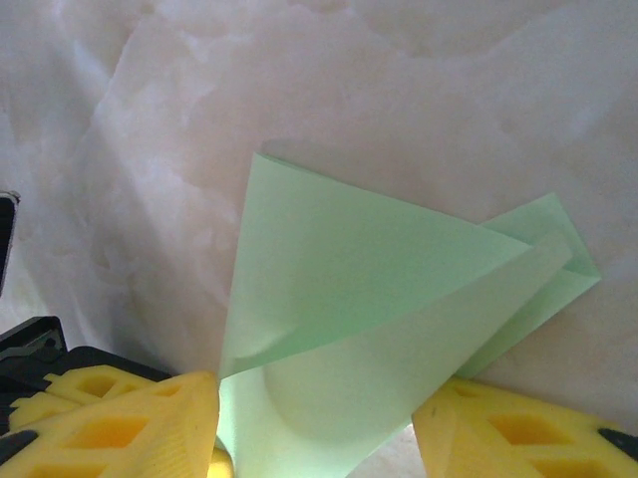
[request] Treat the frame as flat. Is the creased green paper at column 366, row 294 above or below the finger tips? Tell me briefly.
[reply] The creased green paper at column 366, row 294 appears above the finger tips in the frame.
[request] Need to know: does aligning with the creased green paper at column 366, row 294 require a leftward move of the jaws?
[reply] Nope
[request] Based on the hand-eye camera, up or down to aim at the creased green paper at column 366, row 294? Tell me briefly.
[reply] In the picture, up.
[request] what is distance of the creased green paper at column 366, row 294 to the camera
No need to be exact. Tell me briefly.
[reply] That's 9 centimeters.
